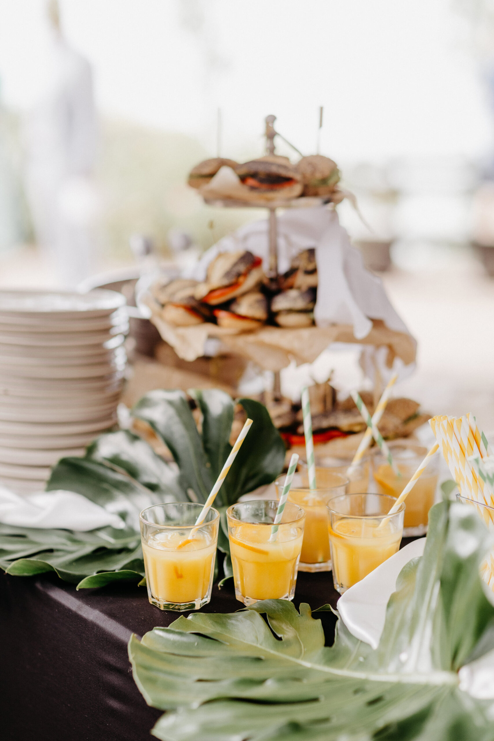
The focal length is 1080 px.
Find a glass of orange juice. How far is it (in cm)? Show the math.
Location: (179, 554)
Edge pixels: (176, 502), (181, 610)
Apparent span = √((181 − 176)² + (610 − 502)²) = 108 px
Real span ≈ 9.2 cm
Distance = focal length × real span / apparent span = 1080 × 9.2 / 108 = 92.0 cm
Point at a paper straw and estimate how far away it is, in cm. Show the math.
Location: (218, 482)
Edge pixels: (182, 547), (251, 419)
Apparent span = √((251 − 182)² + (547 − 419)²) = 145 px
Real span ≈ 12.3 cm
Distance = focal length × real span / apparent span = 1080 × 12.3 / 145 = 91.6 cm
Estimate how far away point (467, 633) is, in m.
0.754
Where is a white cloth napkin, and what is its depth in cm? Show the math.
Location: (332, 270)
Edge pixels: (245, 224), (408, 330)
Apparent span = √((408 − 245)² + (330 − 224)²) = 194 px
Real span ≈ 22.7 cm
Distance = focal length × real span / apparent span = 1080 × 22.7 / 194 = 126.4 cm
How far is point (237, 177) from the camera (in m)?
1.175
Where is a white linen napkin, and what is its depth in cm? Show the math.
Location: (374, 596)
Edge pixels: (351, 633), (419, 538)
Apparent span = √((419 − 351)² + (633 − 538)²) = 117 px
Real span ≈ 9.5 cm
Distance = focal length × real span / apparent span = 1080 × 9.5 / 117 = 87.7 cm
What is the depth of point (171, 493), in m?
1.089
